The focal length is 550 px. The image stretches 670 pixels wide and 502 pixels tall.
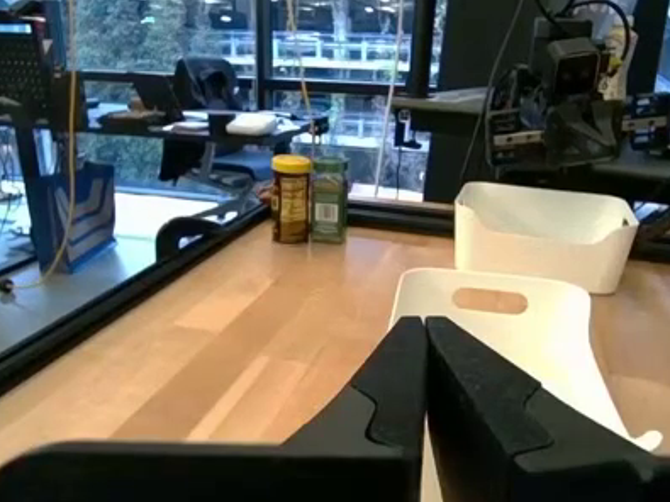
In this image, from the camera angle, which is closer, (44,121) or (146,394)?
(146,394)

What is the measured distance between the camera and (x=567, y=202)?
642mm

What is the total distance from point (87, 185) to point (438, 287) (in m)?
2.712

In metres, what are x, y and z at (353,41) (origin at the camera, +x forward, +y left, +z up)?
(3.292, -0.115, 1.263)

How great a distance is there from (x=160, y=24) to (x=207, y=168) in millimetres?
1031

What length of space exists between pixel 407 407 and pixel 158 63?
3.788 m

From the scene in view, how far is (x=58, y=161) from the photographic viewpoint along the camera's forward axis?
104.85 inches

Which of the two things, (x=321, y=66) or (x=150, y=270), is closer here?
(x=150, y=270)

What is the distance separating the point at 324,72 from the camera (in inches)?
133.57

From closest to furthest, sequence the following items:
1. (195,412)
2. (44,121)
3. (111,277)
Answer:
(195,412) → (44,121) → (111,277)

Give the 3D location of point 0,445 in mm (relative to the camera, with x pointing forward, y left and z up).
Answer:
(351, 210, -122)

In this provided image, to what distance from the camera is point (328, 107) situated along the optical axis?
3468 mm

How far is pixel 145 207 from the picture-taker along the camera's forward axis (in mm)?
3627

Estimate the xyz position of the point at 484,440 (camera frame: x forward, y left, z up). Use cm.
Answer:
(6.5, -1.8, -2.3)

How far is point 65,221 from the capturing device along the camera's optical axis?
2.642 meters

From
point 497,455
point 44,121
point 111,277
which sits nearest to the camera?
point 497,455

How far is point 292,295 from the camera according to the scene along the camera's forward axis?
1.860 ft

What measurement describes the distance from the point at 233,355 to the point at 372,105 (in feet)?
10.252

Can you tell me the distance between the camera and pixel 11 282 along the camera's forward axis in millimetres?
2551

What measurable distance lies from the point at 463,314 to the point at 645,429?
0.148 metres

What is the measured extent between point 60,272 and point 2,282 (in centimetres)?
24.9

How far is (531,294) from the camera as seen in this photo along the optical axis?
1.350ft

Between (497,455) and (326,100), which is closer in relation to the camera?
(497,455)
